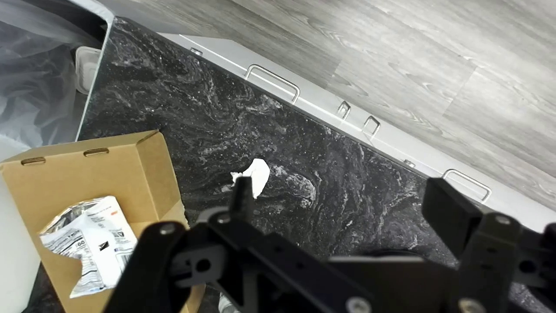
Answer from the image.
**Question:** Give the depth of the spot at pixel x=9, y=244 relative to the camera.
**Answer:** 72.8 cm

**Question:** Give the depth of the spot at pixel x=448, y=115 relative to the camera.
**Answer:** 137.7 cm

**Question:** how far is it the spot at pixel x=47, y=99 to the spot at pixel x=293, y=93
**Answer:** 66.2 cm

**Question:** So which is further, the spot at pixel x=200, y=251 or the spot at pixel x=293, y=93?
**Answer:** the spot at pixel x=293, y=93

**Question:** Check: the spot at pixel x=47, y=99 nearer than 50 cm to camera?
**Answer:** no

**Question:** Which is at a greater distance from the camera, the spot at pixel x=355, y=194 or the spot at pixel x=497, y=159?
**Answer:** the spot at pixel x=497, y=159

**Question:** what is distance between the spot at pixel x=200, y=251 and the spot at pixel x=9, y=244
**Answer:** 87.0 cm

